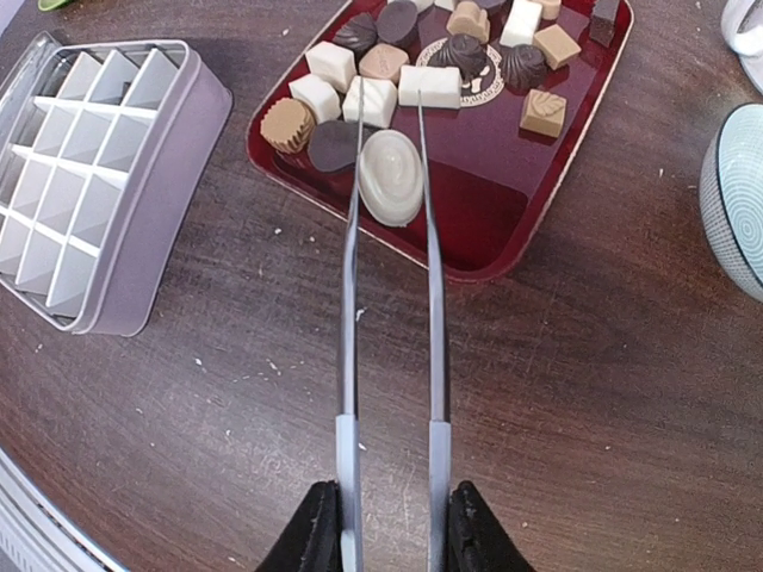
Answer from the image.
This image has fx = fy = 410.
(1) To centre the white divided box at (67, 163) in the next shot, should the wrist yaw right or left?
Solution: Left.
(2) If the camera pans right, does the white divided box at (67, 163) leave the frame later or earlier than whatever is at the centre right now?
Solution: Earlier.
